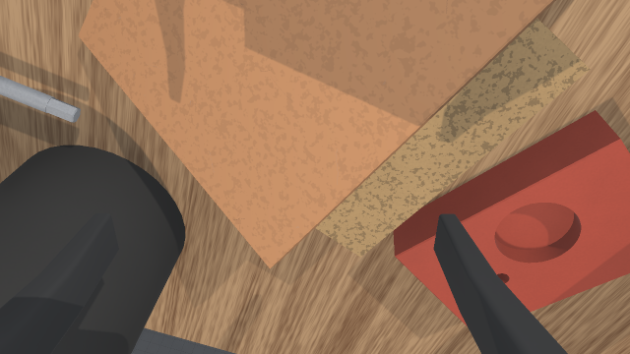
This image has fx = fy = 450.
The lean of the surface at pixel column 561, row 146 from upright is 0°.
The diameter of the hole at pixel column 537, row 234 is 3.0 centimetres.
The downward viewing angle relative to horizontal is 55°.
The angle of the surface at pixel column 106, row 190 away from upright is 0°.
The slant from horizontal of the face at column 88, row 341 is 90°.
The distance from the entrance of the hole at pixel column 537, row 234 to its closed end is 0.7 centimetres.
